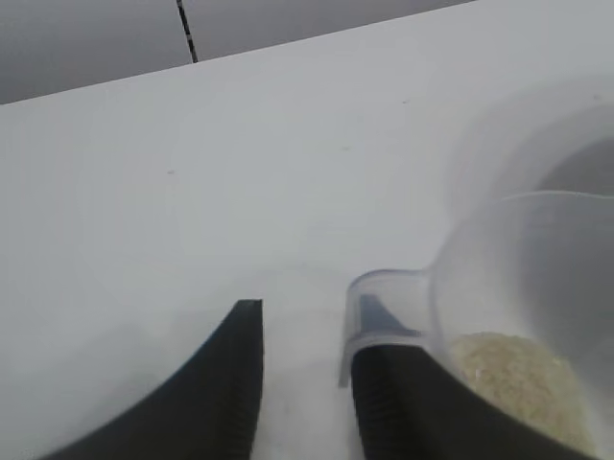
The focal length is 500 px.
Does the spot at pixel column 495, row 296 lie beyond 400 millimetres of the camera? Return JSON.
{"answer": false}
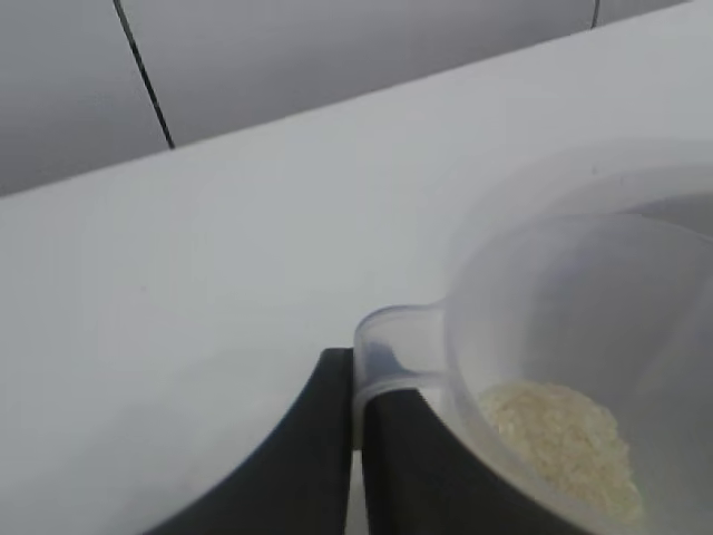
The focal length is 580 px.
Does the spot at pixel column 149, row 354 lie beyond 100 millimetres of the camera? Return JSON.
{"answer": true}
